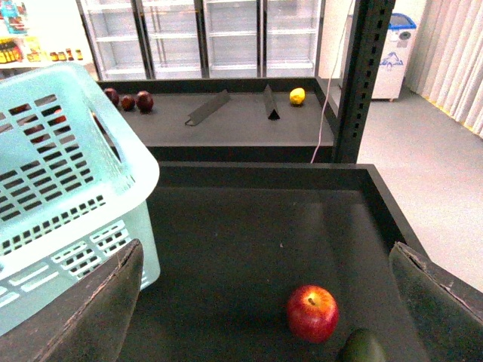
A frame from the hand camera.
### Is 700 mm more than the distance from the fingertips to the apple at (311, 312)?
Yes

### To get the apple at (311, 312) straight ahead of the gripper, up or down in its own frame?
Down.

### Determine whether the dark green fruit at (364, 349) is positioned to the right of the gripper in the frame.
Yes

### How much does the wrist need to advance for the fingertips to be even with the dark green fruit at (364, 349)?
6.6 in forward.

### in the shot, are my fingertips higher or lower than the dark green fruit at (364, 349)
Higher.

